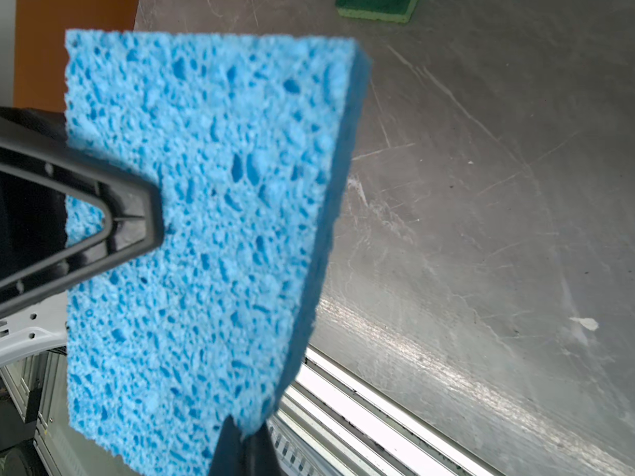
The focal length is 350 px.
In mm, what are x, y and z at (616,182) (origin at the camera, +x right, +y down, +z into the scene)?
(188, -34, 273)

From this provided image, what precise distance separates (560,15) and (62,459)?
0.962 metres

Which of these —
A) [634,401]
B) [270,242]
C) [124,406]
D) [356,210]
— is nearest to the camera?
[270,242]

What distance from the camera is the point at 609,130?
274 millimetres

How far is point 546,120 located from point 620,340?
145mm

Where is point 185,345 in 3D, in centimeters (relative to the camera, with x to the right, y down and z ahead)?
(-3.5, 2.6, 8.6)

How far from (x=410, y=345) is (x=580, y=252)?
134 mm

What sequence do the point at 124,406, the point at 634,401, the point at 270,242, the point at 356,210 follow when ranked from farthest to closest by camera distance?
the point at 356,210, the point at 634,401, the point at 124,406, the point at 270,242

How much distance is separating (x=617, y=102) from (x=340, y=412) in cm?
30.9

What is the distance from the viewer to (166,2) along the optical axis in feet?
1.583

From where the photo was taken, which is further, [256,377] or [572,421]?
[572,421]

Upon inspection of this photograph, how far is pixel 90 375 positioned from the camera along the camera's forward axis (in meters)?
0.099

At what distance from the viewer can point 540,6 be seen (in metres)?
0.288

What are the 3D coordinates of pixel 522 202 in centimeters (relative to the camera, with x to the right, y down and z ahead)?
(14.5, -2.5, 29.4)

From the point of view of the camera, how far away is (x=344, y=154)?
73 mm

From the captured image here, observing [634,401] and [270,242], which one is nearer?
[270,242]

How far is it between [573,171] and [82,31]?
0.307 meters

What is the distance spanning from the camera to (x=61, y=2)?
466 millimetres

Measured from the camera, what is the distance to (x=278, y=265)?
0.243 ft

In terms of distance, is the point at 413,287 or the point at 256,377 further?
the point at 413,287

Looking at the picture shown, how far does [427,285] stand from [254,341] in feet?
0.874

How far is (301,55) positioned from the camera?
0.216 feet

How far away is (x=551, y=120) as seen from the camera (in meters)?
0.286
